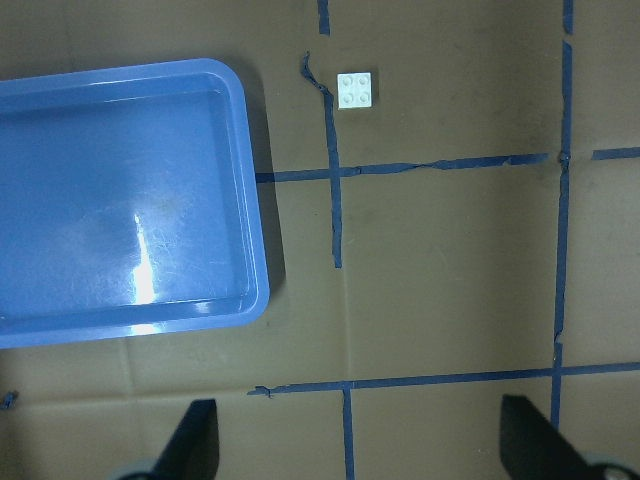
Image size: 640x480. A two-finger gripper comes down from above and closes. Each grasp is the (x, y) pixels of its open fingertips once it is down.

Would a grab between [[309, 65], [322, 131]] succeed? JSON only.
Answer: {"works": false, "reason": "misses"}

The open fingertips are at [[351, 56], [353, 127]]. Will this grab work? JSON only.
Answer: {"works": true}

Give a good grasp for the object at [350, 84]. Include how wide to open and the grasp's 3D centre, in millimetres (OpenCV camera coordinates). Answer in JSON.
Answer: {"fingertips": [[328, 93], [379, 90]], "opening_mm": 51, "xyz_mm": [32, -147, 461]}

